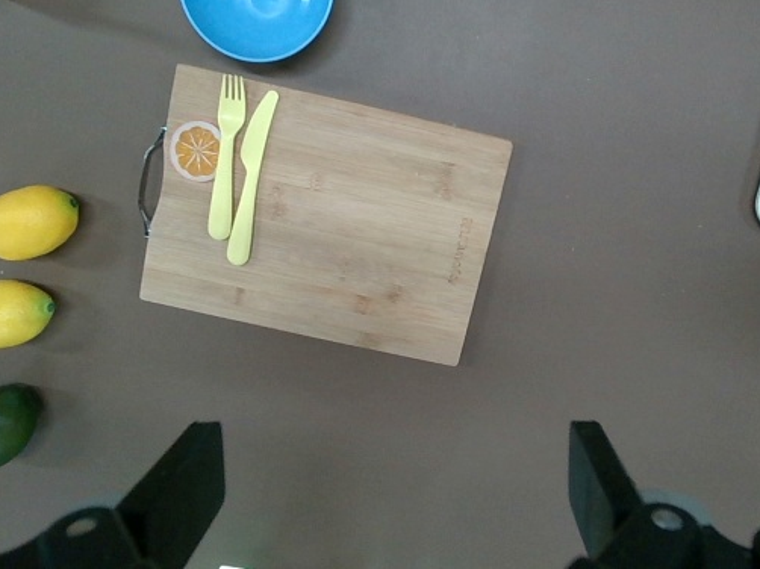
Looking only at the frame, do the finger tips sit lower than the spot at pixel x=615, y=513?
no
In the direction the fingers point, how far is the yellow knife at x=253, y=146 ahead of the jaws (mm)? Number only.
408
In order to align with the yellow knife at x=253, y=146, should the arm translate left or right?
left
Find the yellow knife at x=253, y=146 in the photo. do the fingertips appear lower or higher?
lower
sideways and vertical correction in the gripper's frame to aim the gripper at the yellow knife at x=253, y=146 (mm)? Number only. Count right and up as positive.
(-165, 90)
